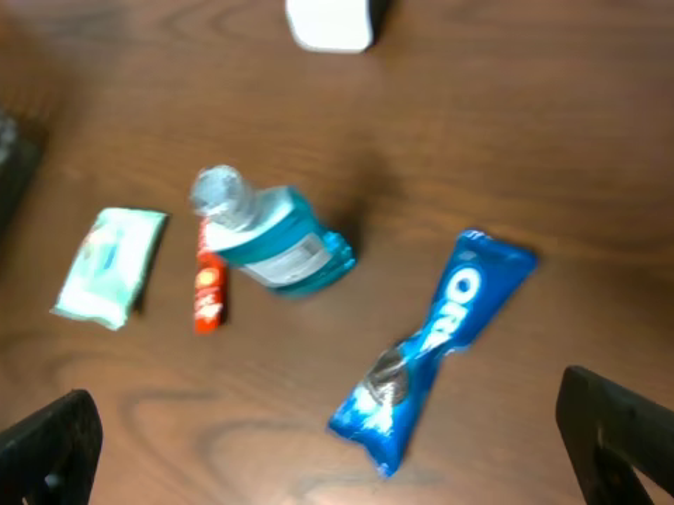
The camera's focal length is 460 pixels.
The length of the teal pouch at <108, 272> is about five inches.
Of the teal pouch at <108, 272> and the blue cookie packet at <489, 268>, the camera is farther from the teal pouch.
